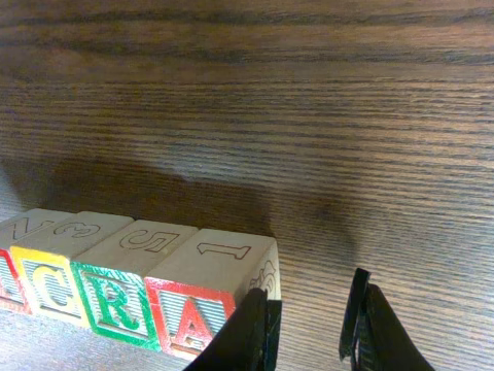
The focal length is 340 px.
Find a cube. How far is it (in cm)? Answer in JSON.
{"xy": [112, 267], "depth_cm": 10.1}
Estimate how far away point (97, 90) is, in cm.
11.7
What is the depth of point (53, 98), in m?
0.126
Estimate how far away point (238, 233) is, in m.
0.116
